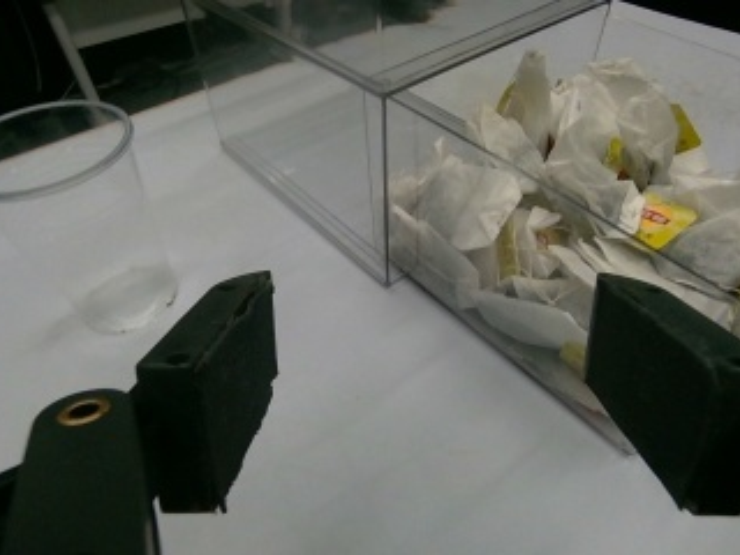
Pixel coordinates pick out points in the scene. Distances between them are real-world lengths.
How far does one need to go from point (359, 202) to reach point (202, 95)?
24.9 centimetres

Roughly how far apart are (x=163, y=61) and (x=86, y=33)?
472mm

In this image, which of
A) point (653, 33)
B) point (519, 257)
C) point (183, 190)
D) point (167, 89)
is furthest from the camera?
point (167, 89)

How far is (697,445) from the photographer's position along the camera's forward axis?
6.7cm

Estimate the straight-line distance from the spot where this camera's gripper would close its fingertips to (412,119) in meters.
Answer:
0.117

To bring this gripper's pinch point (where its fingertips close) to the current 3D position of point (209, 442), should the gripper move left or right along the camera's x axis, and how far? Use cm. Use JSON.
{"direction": "left", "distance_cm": 3.5}

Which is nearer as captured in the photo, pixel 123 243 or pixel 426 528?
pixel 426 528

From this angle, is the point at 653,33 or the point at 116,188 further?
the point at 653,33

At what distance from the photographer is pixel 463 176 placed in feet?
0.768

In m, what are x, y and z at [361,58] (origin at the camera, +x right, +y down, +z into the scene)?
(-0.006, -0.175, 0.399)

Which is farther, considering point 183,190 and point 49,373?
point 183,190

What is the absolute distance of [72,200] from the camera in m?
0.191

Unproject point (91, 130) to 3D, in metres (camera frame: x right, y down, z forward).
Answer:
(-0.128, -0.068, 0.231)

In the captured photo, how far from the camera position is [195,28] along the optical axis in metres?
0.297

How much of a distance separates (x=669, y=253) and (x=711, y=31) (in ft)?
1.391

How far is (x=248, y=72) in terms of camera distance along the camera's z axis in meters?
0.271

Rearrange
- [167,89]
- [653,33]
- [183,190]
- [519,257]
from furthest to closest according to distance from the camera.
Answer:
[167,89] → [183,190] → [653,33] → [519,257]

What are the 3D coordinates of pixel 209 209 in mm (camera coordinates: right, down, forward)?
(-102, -43, 319)

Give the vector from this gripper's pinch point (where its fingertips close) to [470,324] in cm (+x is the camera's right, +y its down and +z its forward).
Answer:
(3.6, 1.7, 13.3)

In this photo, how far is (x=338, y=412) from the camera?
22.1cm

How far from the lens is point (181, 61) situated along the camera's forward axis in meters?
1.883

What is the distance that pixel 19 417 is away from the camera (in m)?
0.225

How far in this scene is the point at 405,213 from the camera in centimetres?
24.8

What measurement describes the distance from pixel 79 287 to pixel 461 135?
0.194 m

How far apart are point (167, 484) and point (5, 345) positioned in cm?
23.7

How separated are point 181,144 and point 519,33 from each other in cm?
25.5

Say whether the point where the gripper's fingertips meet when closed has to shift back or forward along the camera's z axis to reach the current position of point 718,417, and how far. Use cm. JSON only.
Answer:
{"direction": "back", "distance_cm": 4.7}
